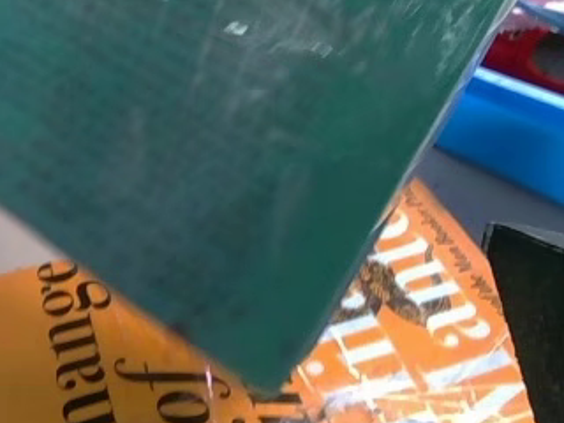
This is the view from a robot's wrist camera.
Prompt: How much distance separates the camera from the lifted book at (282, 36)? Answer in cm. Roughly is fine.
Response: ~21 cm.

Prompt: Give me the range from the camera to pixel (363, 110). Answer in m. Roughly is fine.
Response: ~0.21 m.

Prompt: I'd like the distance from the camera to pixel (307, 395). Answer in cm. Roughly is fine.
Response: ~27 cm.

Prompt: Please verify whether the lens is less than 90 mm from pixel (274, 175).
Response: No.

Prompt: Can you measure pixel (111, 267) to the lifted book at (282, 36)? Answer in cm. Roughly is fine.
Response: ~11 cm.

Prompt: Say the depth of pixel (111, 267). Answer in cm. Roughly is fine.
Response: ~26 cm.

